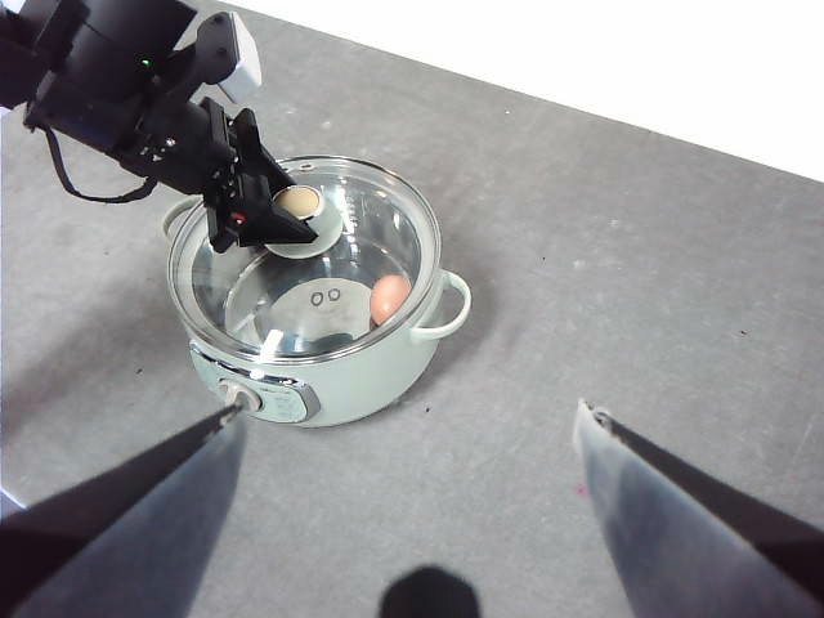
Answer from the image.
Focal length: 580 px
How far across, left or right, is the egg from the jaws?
Left 0.031 m.
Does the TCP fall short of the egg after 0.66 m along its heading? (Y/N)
N.
